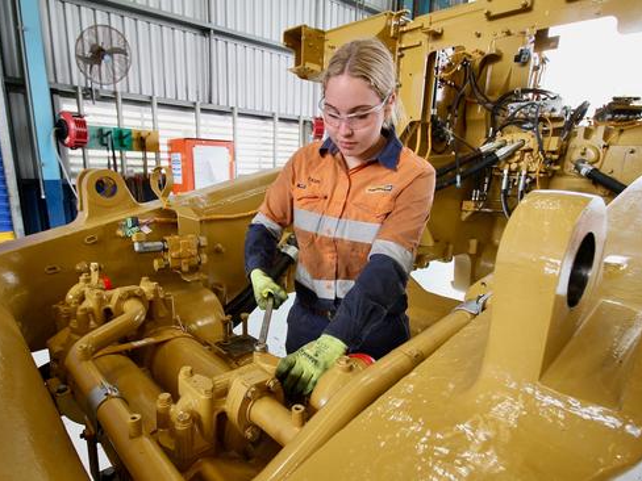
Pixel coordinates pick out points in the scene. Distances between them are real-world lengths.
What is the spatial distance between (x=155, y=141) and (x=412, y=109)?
375 cm

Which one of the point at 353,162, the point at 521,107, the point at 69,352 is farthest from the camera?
the point at 521,107

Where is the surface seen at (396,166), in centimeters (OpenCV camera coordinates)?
(25, -25, 133)

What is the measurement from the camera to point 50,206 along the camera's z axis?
5.07 m

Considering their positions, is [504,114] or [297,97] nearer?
[504,114]

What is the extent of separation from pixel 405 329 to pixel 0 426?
126 centimetres

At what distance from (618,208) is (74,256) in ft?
6.24

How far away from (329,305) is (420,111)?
1974 mm

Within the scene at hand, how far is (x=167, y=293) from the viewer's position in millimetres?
1695

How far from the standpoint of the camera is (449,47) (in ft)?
9.14

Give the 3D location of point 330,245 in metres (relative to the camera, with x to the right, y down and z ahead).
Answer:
(0.03, 0.02, 1.40)

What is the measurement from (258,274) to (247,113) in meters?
6.47

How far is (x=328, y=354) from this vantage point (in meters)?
1.00

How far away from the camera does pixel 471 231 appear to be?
3.33m

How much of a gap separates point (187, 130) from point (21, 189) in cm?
251

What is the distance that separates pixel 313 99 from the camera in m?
8.35

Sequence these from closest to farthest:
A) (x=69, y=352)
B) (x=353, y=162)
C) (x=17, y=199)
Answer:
(x=69, y=352), (x=353, y=162), (x=17, y=199)

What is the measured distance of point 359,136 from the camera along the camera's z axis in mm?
1255

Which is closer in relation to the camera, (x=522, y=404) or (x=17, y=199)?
(x=522, y=404)

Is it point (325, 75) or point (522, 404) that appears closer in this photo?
point (522, 404)

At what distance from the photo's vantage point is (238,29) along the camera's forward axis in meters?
6.87

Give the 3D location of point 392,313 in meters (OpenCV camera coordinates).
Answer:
(0.26, 0.27, 1.47)

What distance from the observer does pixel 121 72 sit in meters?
4.88
